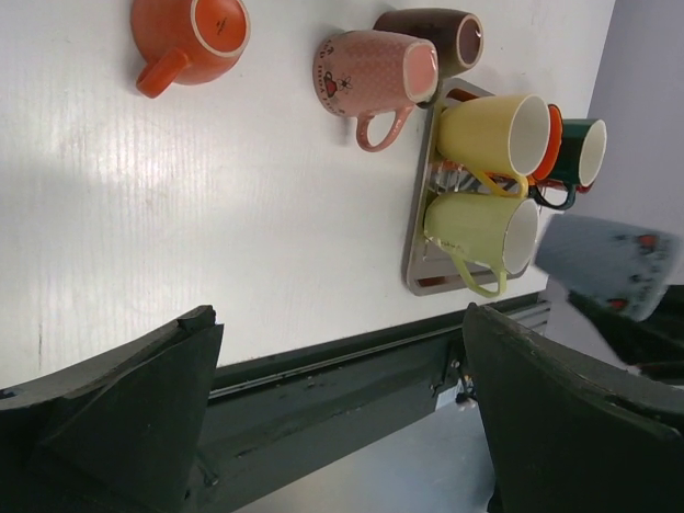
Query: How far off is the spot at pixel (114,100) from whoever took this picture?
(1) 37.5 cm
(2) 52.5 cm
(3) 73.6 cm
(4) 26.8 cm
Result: 4
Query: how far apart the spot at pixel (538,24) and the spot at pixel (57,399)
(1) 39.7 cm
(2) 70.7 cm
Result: 2
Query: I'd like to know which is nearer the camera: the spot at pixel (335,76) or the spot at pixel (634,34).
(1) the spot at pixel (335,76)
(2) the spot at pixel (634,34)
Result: 1
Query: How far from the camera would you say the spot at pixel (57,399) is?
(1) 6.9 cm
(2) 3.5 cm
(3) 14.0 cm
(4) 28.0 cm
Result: 1
